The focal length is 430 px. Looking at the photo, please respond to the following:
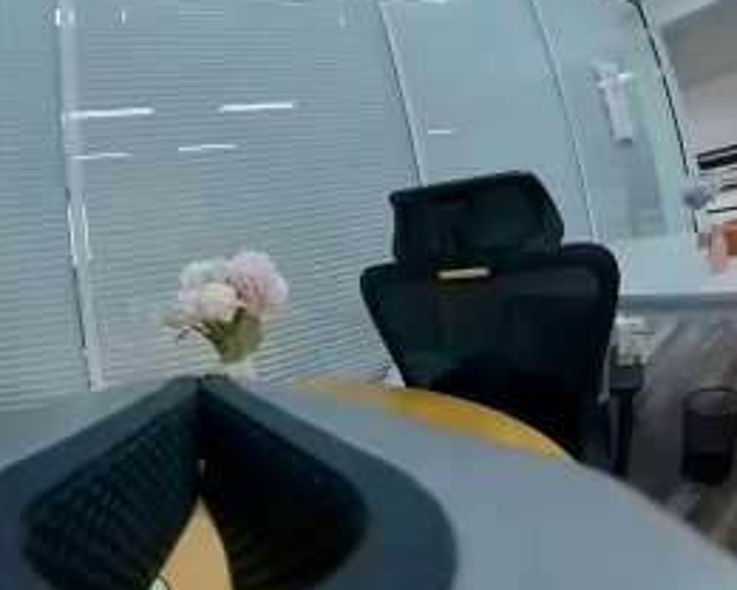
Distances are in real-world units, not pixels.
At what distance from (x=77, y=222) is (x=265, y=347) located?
59.8 centimetres

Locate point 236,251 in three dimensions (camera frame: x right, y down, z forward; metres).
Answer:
(-0.341, -0.108, 1.108)

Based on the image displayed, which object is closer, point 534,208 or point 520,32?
point 534,208

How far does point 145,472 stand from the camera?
81mm

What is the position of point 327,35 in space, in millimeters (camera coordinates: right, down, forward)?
(-87, -827, 1242)

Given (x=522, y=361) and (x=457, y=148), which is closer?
(x=522, y=361)

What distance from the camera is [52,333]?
851mm

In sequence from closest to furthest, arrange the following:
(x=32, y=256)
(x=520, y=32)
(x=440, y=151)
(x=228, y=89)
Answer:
(x=32, y=256)
(x=228, y=89)
(x=440, y=151)
(x=520, y=32)

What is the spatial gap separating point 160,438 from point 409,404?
841 millimetres

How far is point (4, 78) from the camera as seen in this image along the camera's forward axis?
691 millimetres

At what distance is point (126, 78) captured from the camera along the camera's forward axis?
876mm

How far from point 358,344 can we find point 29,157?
1.068 meters

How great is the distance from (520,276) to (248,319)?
53.3cm

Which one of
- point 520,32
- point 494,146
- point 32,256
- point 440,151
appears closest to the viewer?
point 32,256

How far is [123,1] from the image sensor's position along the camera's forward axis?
83.9cm

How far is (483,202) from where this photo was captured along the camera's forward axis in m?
0.811

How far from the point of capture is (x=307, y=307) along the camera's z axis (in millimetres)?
1252

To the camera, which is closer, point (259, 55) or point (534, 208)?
point (534, 208)

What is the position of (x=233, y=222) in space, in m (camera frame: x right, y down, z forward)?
(-0.349, -0.184, 1.096)

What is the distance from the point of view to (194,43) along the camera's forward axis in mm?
978

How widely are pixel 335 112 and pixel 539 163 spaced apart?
43.38 inches

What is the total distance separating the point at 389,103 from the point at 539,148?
2.934ft

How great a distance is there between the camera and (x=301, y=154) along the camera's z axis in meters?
1.207
